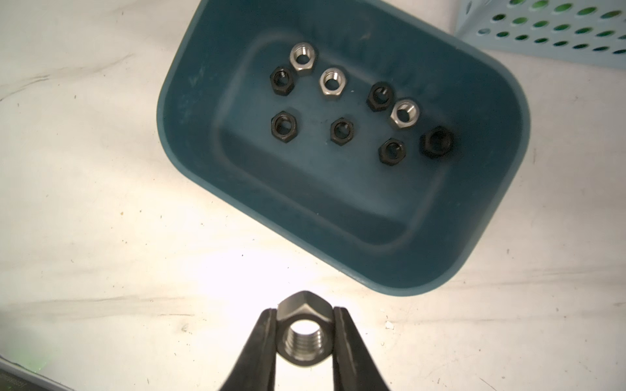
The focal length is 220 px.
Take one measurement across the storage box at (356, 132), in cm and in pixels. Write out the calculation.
Physical span: about 24.4 cm
Edge pixels: (183, 38), (496, 208)
Span in pixels = sqrt((496 - 183)^2 + (208 - 38)^2) = 356 px
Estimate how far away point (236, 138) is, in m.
0.223
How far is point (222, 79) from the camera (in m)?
0.208
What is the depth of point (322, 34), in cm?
20.4
